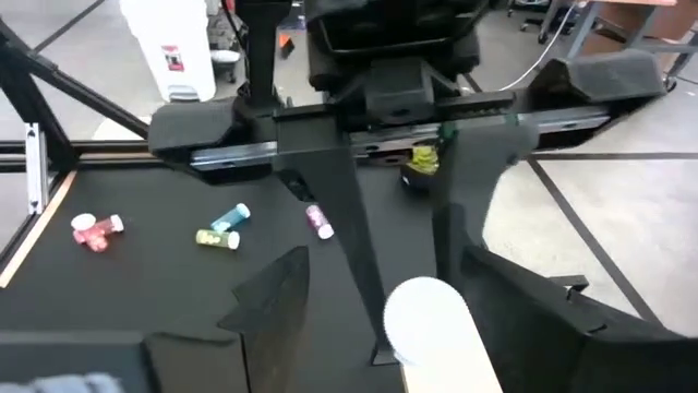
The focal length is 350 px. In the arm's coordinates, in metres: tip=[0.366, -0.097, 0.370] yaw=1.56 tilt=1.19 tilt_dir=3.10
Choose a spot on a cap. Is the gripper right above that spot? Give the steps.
Cap: pixel (430, 319)
Going straight down, the gripper lands at: (372, 314)
Offset right in the picture ≈ 0.014 m
Offset up in the picture ≈ -0.014 m
Picture right, in the arm's axes = (cos(yaw), sin(yaw)) = (cos(1.56), sin(1.56)) = (0.011, 1.000)
Picture up, in the arm's axes = (-sin(yaw), cos(yaw)) = (-1.000, 0.011)
Move = offset right × picture right + offset up × picture up = 0.014 × (0.011, 1.000) + (-0.014) × (-1.000, 0.011) = (0.014, 0.014) m
Target = tip + move = (0.366, -0.097) + (0.014, 0.014) = (0.380, -0.083) m
Length of the move = √(0.014² + 0.014²) = 0.01980 m
Lined up (within 0.02 m)? 0.01980 < 0.02, so yes
